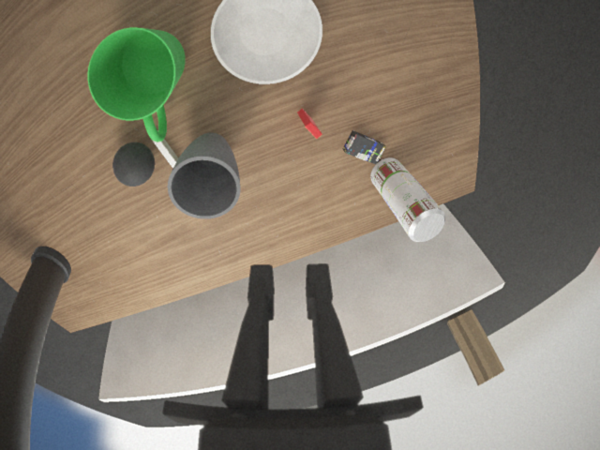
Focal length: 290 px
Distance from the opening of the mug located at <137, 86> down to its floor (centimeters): 7.6
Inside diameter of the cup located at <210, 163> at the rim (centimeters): 6.7
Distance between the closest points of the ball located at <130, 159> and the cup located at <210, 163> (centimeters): 3.9
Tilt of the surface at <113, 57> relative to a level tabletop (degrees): 86
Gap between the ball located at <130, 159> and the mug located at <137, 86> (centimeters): 3.1
